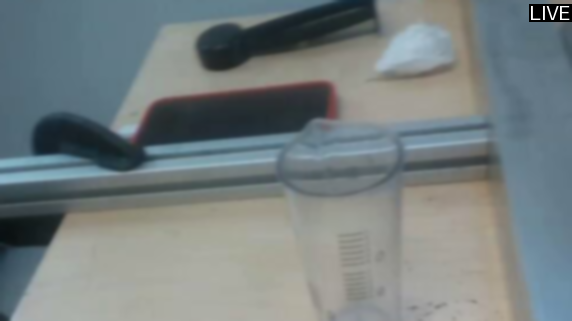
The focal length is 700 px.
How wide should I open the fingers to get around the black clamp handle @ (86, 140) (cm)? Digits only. 2.6
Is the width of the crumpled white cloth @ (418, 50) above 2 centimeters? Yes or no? yes
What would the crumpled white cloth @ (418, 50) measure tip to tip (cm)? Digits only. 5.2
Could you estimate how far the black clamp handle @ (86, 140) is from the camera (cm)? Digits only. 46.3
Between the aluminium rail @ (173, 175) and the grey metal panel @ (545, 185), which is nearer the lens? grey metal panel
